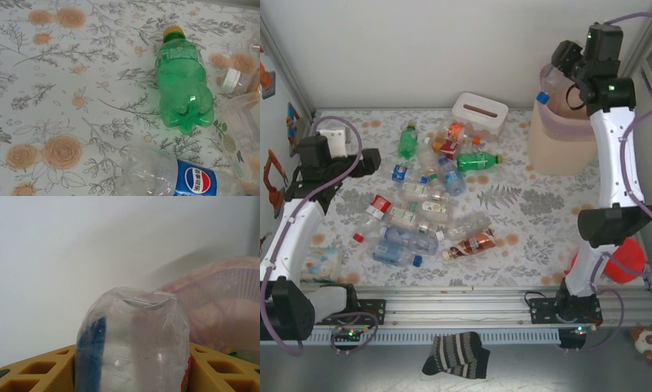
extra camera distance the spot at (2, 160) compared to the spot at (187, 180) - 0.047 meters
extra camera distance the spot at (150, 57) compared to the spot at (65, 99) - 0.057 meters
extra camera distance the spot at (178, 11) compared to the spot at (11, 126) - 0.146 meters
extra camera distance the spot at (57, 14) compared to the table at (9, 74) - 0.064 meters
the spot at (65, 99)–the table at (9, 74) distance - 0.074 meters
